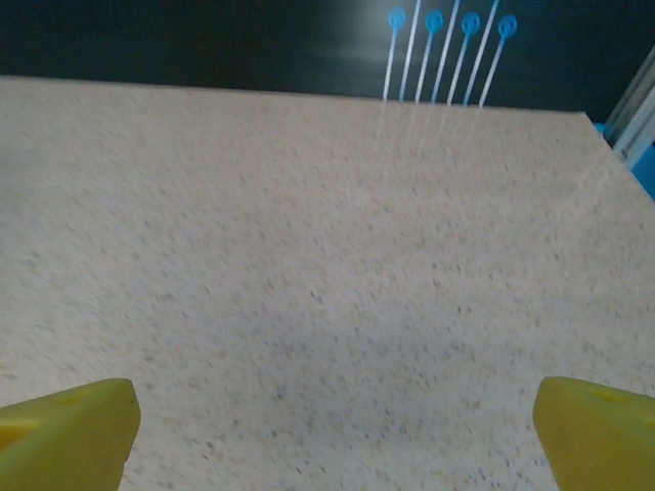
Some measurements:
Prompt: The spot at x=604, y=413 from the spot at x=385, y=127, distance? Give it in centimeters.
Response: 38.0 cm

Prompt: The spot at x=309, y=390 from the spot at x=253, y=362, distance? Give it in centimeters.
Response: 3.8 cm

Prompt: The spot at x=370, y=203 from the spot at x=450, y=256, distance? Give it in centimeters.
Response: 8.0 cm

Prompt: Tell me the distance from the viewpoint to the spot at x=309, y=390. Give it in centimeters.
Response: 23.0 cm

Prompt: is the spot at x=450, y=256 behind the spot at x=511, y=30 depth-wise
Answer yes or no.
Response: No

